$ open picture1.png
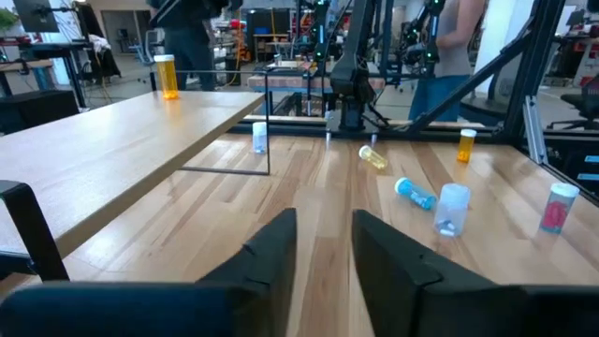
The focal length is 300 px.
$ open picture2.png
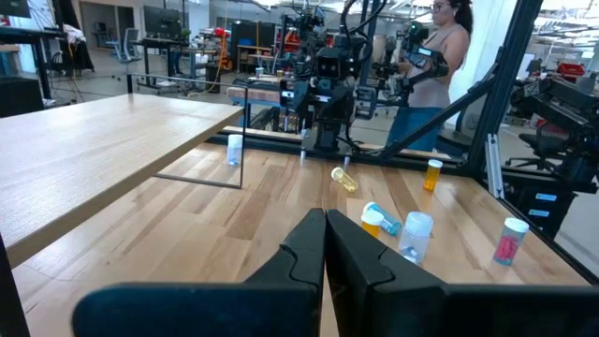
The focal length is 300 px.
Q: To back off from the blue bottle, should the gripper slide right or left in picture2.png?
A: Left
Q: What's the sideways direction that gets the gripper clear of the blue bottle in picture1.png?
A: Left
